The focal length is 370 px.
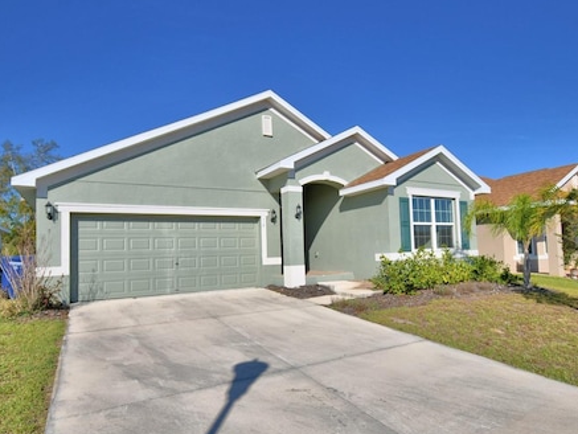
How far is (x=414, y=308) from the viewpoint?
829 cm

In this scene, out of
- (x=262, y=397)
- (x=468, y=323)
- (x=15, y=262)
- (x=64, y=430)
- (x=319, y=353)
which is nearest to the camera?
(x=64, y=430)

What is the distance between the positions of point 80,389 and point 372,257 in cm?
938

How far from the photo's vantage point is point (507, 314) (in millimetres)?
7675

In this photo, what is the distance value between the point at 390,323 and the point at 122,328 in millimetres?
5192

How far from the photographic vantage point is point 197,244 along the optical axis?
1176cm

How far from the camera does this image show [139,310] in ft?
29.1

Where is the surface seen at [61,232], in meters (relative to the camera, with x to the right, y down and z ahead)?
(-6.00, 0.42, 9.99)

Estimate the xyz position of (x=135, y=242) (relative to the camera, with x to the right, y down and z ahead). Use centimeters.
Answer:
(-446, 77, 1094)

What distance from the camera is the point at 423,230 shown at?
40.7ft

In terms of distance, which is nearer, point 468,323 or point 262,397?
point 262,397

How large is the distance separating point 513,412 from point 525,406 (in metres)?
0.22

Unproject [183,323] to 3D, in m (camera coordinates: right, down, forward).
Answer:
(-2.12, 2.15, 7.43)

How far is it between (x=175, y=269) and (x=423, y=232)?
8.17m

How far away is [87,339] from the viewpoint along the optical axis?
6.34 meters

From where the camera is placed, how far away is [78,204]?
10233 mm

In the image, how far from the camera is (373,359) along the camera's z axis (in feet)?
16.9

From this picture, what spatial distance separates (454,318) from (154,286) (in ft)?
26.9

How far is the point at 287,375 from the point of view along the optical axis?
4578mm

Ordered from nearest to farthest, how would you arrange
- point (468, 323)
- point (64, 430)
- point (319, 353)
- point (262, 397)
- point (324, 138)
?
point (64, 430) < point (262, 397) < point (319, 353) < point (468, 323) < point (324, 138)

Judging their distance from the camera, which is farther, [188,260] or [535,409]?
[188,260]

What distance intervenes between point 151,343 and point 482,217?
11.6 m

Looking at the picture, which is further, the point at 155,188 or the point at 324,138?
the point at 324,138
